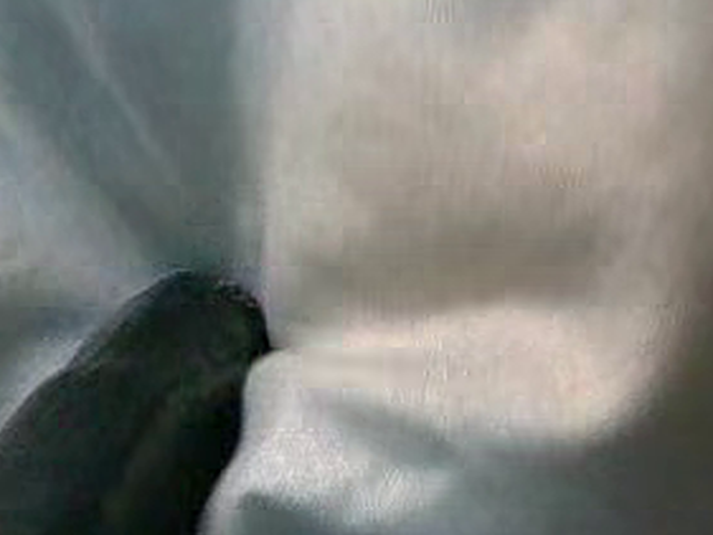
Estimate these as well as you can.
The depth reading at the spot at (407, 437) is 73 mm.
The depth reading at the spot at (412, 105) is 68 mm.
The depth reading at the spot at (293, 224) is 80 mm.
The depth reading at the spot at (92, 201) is 93 mm.
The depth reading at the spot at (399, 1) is 66 mm.
